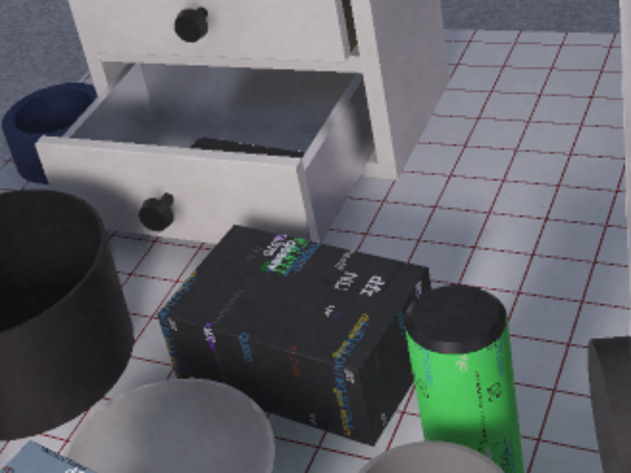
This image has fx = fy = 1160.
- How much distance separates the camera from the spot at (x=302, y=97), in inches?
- 39.0 inches
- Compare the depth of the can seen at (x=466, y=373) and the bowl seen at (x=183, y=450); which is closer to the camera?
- The can
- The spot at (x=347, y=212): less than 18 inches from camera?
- No
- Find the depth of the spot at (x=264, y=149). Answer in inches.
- 39.0 inches
